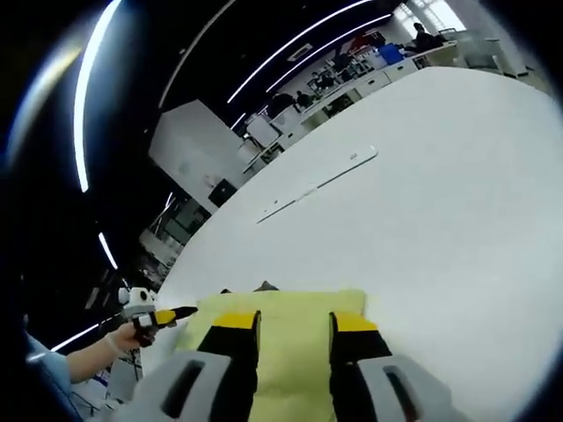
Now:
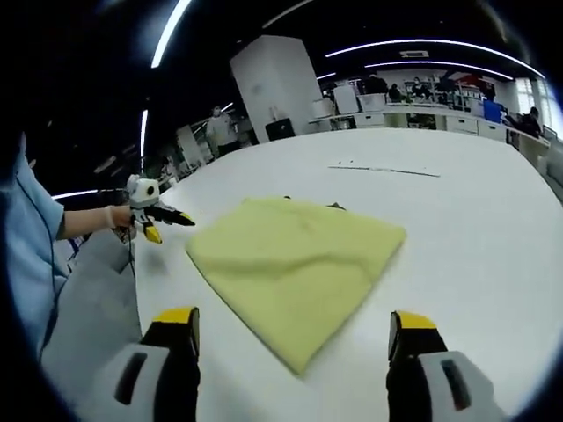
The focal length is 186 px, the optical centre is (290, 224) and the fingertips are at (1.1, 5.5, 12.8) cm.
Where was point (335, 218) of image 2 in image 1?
[272, 303]
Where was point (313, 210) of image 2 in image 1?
[249, 300]
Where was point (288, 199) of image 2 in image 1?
[226, 293]
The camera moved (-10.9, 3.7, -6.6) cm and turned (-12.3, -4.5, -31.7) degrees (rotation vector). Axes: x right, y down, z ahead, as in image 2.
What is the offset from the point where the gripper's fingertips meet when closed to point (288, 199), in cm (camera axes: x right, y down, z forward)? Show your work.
Match in image 1: (226, 293)
Lens distortion: too large to triangulate
Depth by eye: about 37.4 cm
Right of the camera: about -0.5 cm
Down from the camera: about -5.2 cm
Offset = (right, down, depth) - fingertips = (-0.5, -5.2, 37.4) - (1.1, 5.5, 12.8) = (-1.6, -10.7, 24.6) cm
Is that point where the fingertips would close? no
